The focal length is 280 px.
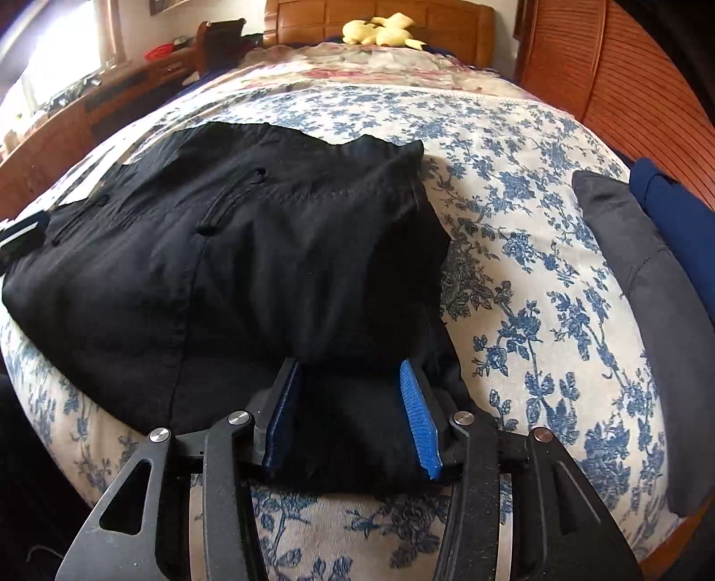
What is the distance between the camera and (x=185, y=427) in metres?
0.094

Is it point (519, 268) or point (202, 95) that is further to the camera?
point (202, 95)

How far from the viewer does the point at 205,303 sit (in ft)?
0.369

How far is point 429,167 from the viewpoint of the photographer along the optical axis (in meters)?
0.272

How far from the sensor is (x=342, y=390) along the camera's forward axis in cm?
11.5

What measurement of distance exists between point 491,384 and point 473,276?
0.081 metres

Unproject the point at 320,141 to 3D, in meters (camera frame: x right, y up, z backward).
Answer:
(-0.032, 0.172, -0.272)

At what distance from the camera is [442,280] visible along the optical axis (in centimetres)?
17.4

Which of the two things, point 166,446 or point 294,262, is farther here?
point 294,262

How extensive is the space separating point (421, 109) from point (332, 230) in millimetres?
459

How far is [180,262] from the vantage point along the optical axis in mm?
116

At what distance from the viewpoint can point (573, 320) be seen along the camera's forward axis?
14.8cm

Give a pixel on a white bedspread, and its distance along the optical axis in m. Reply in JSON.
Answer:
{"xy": [513, 250], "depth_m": 0.200}

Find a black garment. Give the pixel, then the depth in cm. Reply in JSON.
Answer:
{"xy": [250, 250], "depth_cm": 12.2}

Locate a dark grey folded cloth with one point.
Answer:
[644, 267]

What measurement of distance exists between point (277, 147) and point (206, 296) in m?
0.196

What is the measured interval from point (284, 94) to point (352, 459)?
683 mm

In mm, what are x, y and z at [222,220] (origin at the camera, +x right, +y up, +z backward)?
(-66, 40, -130)

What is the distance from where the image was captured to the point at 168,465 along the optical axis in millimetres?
50

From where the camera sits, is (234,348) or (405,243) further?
(405,243)
